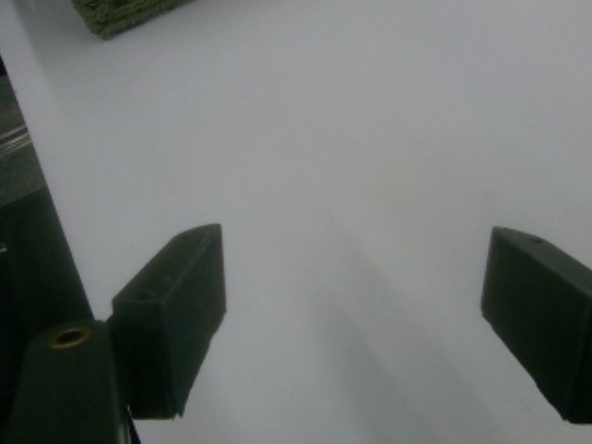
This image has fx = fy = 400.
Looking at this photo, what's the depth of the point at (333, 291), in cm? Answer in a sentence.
The z-distance from the camera to the point at (333, 291) is 18.8 cm.
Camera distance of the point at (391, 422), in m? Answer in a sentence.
The point at (391, 422) has a depth from the camera of 0.158 m.
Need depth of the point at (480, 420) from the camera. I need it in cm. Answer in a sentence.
Along the camera's viewing axis, the point at (480, 420) is 15.3 cm out.
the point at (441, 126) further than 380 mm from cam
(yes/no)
No.
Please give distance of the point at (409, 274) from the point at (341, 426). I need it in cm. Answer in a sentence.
The direct distance between the point at (409, 274) and the point at (341, 426) works out to 7.3 cm.
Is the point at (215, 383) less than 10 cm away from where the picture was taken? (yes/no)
No.
